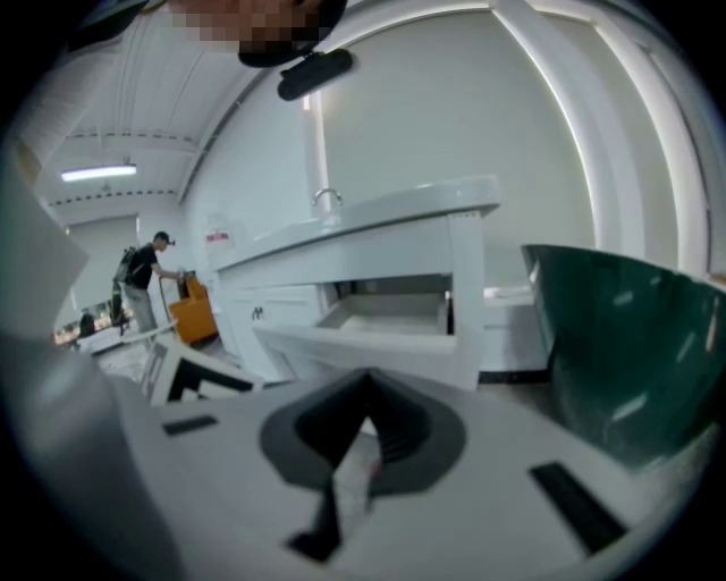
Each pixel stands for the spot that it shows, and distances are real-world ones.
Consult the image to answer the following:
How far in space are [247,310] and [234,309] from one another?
14.2cm

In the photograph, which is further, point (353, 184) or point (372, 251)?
point (353, 184)

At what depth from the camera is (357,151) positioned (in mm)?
882

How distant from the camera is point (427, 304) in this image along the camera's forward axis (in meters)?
0.36

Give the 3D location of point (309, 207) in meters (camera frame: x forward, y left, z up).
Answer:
(0.934, 0.331, 0.472)

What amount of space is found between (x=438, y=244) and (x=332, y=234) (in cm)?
19.8

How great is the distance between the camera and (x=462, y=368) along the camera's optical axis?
0.28 m

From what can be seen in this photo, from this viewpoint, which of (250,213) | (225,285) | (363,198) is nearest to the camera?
(225,285)

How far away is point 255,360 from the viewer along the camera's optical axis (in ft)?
2.12

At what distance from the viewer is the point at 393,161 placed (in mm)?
815

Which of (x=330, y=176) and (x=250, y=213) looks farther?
(x=250, y=213)

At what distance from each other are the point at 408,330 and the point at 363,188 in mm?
900

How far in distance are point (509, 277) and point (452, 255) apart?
0.74 metres

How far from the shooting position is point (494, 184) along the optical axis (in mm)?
197

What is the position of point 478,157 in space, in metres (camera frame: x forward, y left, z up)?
(0.625, -0.551, 0.633)

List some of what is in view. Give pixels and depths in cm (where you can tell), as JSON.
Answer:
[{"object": "dark green bin", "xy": [623, 340]}, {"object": "person", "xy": [141, 278]}, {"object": "drawer", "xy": [387, 329]}, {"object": "faucet", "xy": [327, 190], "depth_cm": 72.7}]

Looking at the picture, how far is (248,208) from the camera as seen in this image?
123.6 cm

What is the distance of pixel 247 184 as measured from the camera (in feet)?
3.89
